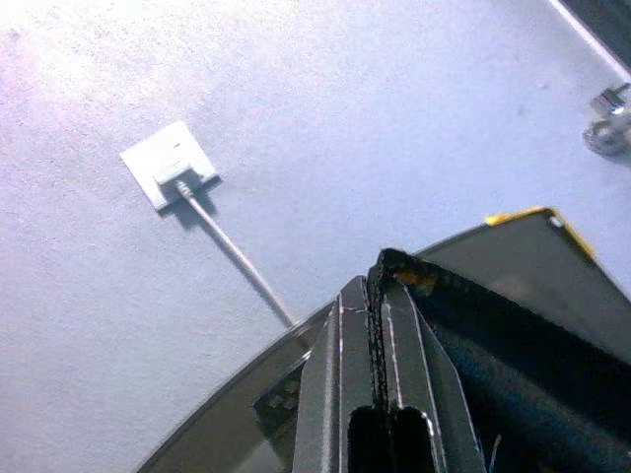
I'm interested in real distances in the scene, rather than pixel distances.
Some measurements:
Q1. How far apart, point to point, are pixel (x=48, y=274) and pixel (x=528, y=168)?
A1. 55.8 centimetres.

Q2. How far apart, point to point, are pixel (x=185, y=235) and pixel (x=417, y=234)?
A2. 25.5 centimetres.

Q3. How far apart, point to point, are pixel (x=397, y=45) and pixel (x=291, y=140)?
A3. 20.2 centimetres.

